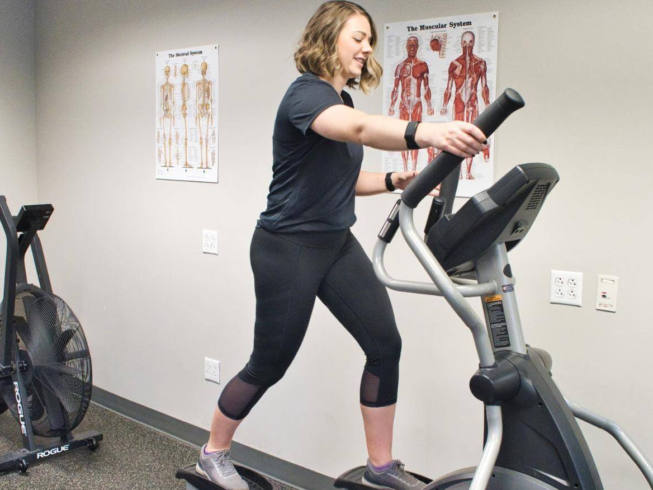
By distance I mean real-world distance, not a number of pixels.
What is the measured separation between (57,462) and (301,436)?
1126 mm

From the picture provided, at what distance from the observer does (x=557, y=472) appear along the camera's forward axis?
5.02ft

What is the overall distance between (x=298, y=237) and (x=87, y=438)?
187 cm

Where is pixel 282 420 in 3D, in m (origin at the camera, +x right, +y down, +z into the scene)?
(-0.19, 0.75, 3.13)

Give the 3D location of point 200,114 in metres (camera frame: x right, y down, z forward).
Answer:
(-0.57, -0.59, 3.34)

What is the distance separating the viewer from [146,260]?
3709 millimetres

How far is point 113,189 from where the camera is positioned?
387 centimetres

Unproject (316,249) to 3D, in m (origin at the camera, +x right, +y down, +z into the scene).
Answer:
(-0.03, 0.01, 2.12)

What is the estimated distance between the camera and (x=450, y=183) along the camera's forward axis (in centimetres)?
171

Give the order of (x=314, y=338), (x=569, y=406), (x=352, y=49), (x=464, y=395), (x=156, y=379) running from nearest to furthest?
(x=569, y=406), (x=352, y=49), (x=464, y=395), (x=314, y=338), (x=156, y=379)

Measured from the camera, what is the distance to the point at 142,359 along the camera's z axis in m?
3.79

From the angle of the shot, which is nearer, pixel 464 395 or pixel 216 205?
pixel 464 395

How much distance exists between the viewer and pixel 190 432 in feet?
11.6

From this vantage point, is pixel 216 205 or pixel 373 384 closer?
pixel 373 384

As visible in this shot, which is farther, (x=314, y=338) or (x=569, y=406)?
(x=314, y=338)

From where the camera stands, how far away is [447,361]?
8.40 ft

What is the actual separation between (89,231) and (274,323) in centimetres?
223

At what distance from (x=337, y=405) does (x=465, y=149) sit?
1724mm

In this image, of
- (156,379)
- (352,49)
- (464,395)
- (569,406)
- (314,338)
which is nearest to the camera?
(569,406)

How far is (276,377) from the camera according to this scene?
7.36 ft

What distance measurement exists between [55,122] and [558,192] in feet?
9.93

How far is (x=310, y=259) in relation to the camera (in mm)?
2108

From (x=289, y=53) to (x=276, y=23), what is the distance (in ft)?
0.47
